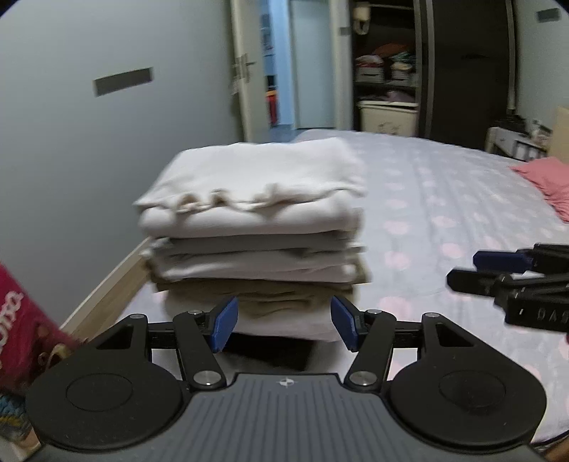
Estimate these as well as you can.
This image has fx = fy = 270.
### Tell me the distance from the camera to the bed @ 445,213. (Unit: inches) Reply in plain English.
From the lens, the bed @ 445,213 is about 31.0 inches away.

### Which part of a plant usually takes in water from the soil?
The roots

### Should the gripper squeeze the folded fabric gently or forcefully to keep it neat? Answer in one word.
Gently

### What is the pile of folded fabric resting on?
The patterned white bed

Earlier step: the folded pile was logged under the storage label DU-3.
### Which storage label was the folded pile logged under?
The folded pile was logged under the label DU-3.

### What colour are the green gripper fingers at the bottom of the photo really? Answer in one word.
Black

